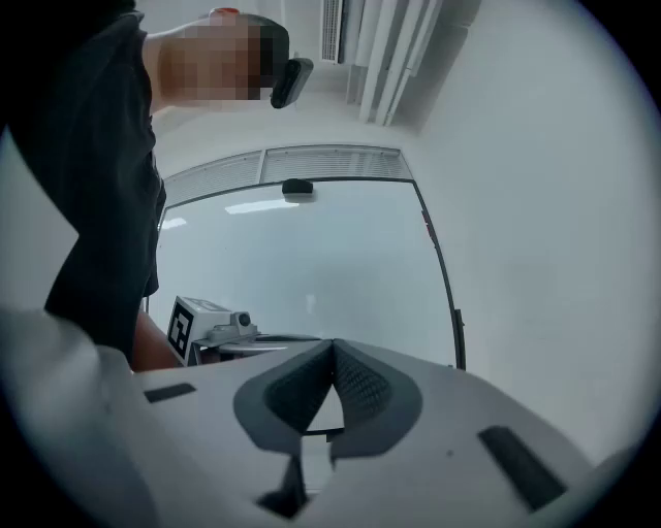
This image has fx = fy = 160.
**Question:** The surface at (273, 310) is how far from the camera?
A: 0.045 m B: 0.097 m C: 0.458 m D: 0.211 m
**Answer:** C

**Question:** Give the depth of the surface at (356, 335) relative to the camera.
A: 0.910 m B: 0.445 m C: 3.807 m D: 1.861 m
**Answer:** B

**Question:** Q: distance between the surface at (356, 335) and the surface at (440, 229)?
A: 0.264 m B: 0.496 m C: 0.931 m
**Answer:** C

**Question:** Give the depth of the surface at (458, 330) relative to the camera.
A: 0.444 m B: 0.928 m
**Answer:** A

**Question:** How far are the surface at (261, 216) and the surface at (188, 309) from each other?
A: 0.688 m B: 0.475 m
**Answer:** B

**Question:** Checking: how far is the surface at (440, 229) from my camera right now?
A: 0.610 m B: 1.383 m C: 0.918 m D: 2.083 m
**Answer:** C

